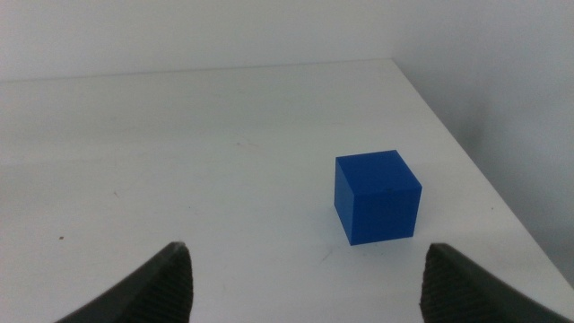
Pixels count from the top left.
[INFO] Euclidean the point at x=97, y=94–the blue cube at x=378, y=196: 434 mm.
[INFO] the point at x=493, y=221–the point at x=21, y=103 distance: 566 mm.
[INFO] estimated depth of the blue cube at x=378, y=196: 289 mm.
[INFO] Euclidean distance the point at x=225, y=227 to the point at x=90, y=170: 166 mm.
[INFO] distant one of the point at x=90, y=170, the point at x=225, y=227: The point at x=90, y=170.
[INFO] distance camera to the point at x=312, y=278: 290 mm.
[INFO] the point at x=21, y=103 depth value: 532 mm.
